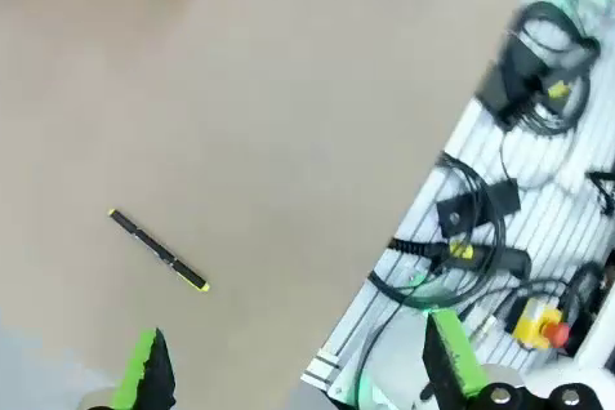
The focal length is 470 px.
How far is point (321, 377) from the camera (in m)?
0.685
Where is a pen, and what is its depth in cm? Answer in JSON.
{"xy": [124, 222], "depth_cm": 47.8}
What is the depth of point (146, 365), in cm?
11.7
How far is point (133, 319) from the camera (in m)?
0.495
